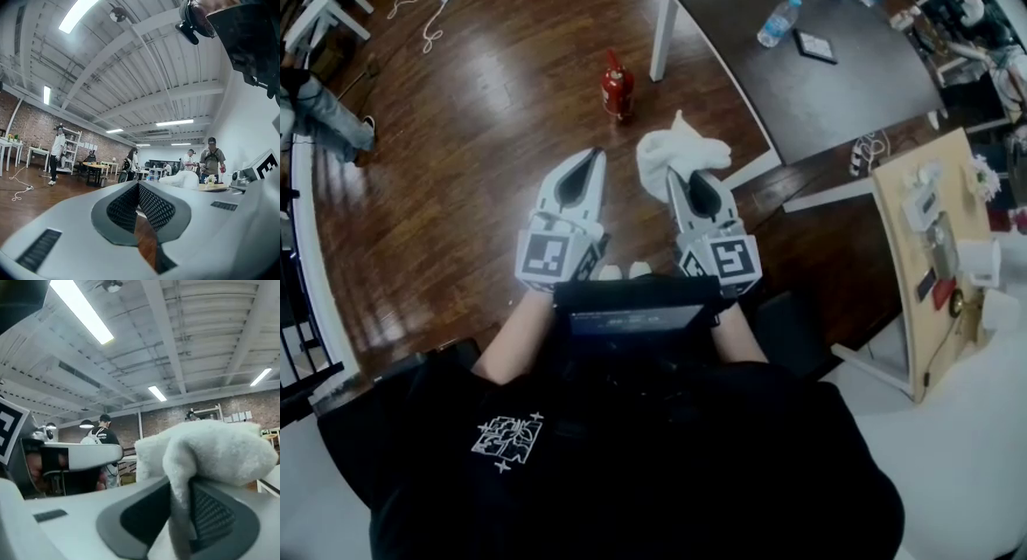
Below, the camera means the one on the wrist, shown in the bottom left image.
Q: Which one is deeper in the image, the spot at pixel (254, 388) or the spot at pixel (136, 315)? Format: JSON
A: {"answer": "spot at pixel (254, 388)"}
Q: Depth-wise, the spot at pixel (193, 357) or the spot at pixel (187, 308): which comes first? Format: JSON
A: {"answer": "spot at pixel (187, 308)"}
Q: Is it the case that the spot at pixel (261, 309) lies farther from the camera than the spot at pixel (225, 416)? Format: JSON
A: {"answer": false}
Q: In this picture, how far from the camera is the spot at pixel (272, 413) in metres? Format: JSON
A: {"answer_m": 2.99}
Q: Tell me the distance between the spot at pixel (272, 413) and the spot at pixel (261, 309). In metres, please. Format: JSON
A: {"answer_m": 4.37}
